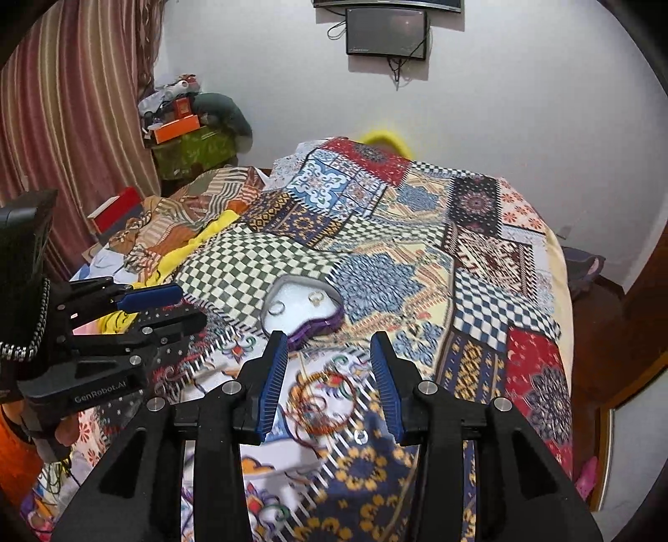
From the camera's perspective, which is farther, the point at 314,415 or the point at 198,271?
the point at 198,271

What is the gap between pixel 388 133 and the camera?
1222 mm

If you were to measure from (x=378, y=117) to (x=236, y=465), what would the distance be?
4.839ft

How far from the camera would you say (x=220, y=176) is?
41.16 inches

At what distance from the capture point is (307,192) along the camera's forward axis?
0.57 m

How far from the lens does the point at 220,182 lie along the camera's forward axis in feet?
3.35

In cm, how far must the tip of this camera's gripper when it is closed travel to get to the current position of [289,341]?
15.9

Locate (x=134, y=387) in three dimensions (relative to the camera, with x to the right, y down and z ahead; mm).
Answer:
(-98, 58, 96)

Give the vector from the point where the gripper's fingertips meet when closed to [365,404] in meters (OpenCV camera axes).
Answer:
(0.035, 0.081, 0.083)

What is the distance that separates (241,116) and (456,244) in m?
1.55

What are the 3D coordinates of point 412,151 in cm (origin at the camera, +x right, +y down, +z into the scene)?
(47.4, -67.5, 123.9)

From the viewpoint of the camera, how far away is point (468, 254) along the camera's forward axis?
413 mm

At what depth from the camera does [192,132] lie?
1.22 m

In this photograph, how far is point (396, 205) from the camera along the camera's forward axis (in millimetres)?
601

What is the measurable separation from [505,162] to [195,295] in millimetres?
1471

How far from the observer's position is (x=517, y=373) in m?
0.23

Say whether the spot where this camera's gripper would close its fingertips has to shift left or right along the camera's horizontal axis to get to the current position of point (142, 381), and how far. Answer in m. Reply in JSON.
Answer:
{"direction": "left", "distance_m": 0.098}

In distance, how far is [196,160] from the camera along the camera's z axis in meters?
1.33

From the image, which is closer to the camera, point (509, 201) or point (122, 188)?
point (509, 201)

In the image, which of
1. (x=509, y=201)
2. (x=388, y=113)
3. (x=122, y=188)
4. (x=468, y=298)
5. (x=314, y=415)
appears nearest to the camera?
(x=314, y=415)

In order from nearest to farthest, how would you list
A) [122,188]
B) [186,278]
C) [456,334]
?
[456,334] → [186,278] → [122,188]

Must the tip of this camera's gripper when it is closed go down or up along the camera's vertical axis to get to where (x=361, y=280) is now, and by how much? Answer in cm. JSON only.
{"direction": "up", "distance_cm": 3.0}

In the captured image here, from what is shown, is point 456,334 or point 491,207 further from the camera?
point 491,207

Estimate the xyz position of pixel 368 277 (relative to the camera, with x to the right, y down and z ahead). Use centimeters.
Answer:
(6.1, 0.3, 36.0)

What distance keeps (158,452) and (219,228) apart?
0.60 meters

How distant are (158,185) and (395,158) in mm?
1632

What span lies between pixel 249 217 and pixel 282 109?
3.862ft
